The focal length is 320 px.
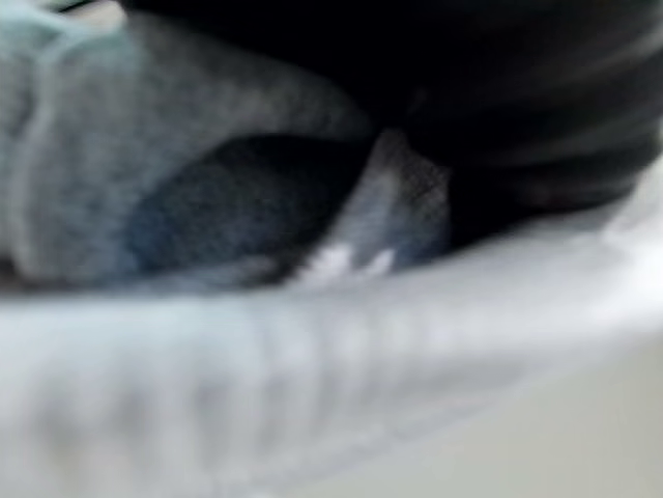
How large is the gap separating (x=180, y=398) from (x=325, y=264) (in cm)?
3.8

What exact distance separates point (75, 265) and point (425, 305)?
0.071m

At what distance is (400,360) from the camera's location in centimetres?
6.8

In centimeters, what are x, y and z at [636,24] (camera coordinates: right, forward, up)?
(4.1, 4.3, 3.3)

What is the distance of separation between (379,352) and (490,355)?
0.025m

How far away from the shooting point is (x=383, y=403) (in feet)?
0.235

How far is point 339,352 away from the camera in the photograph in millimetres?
65

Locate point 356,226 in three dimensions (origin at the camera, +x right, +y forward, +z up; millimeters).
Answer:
(4, 72, 9)

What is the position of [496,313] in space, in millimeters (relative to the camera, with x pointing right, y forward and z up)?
(34, 71, -10)

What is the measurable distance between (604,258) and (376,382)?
6.2cm

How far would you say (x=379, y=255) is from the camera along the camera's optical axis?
0.246 ft

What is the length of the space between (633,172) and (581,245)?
0.060ft

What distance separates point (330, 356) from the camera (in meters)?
0.065

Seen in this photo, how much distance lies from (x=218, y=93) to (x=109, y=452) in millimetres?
71

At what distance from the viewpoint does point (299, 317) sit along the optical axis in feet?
0.217

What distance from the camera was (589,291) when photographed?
7.4cm

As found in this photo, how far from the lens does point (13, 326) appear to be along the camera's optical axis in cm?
9.3

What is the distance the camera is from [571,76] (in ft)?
0.160
